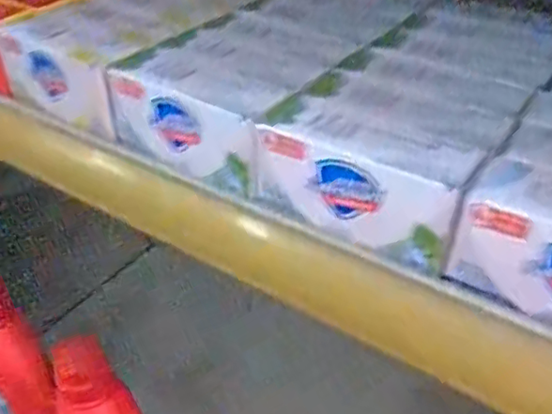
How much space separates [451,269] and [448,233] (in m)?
0.02

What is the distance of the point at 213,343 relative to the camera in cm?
70.7

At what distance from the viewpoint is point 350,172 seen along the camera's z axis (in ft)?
0.85

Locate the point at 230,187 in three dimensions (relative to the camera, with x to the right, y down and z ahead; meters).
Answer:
(-0.024, -0.010, 0.308)

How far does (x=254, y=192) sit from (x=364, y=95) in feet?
0.24

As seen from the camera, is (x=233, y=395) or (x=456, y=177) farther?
(x=233, y=395)

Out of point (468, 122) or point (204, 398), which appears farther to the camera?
point (204, 398)

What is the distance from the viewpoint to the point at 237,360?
0.70 metres

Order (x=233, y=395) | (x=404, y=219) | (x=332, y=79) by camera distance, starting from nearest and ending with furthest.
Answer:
(x=404, y=219) < (x=332, y=79) < (x=233, y=395)

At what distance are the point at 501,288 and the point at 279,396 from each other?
0.48 meters

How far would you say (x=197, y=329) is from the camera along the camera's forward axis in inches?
28.00

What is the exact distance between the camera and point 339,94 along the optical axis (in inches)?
11.65

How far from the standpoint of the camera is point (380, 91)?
0.30 metres

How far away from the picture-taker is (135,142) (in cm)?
33.7

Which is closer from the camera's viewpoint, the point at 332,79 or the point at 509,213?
the point at 509,213

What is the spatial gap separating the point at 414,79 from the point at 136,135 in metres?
0.15

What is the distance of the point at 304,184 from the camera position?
0.920ft

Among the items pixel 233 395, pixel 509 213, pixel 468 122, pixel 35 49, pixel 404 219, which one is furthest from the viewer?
pixel 233 395

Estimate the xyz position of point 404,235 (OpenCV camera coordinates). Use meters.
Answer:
(0.056, 0.012, 0.260)

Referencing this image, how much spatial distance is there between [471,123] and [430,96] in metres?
0.03

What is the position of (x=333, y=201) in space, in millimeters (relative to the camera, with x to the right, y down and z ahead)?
(26, -3, 272)

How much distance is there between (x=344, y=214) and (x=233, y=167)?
0.06 m

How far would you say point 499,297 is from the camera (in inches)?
9.79
